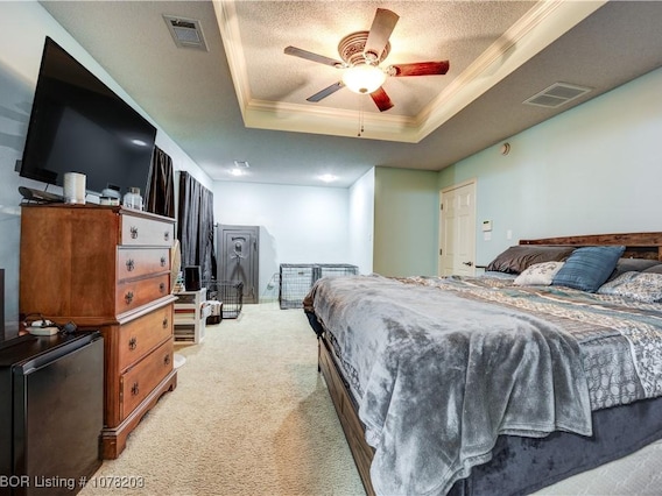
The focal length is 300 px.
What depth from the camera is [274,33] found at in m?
2.28

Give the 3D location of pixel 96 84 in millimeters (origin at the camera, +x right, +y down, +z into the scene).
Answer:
(-1424, -995, 1817)

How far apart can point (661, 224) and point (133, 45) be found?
13.0 ft

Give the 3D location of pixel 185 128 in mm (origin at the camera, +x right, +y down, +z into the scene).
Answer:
(-1674, -1382, 3442)

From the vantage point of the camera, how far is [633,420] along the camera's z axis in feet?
3.39

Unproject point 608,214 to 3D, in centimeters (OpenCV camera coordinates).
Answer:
(239, -29, 250)

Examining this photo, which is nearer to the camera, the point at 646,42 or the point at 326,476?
the point at 326,476

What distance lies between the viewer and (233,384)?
2359 millimetres

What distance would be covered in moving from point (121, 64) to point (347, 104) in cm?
213

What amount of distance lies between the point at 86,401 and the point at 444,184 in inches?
200

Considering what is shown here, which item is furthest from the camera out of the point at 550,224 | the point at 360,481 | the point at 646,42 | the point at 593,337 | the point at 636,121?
the point at 550,224

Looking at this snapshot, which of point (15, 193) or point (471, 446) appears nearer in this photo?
point (471, 446)

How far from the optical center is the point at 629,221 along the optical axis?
7.67ft

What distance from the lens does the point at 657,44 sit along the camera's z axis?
1.91 meters

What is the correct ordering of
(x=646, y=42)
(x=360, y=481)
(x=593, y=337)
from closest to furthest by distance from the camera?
(x=593, y=337)
(x=360, y=481)
(x=646, y=42)

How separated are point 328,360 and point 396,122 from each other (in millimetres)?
3044

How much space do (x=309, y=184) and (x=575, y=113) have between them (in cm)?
446

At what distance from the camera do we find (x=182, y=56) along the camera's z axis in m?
2.16

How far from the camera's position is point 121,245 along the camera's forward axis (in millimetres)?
1564

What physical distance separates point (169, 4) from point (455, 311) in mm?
2251

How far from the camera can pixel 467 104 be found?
9.16 feet

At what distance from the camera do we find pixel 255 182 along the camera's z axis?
613 cm

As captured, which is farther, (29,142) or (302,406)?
(302,406)
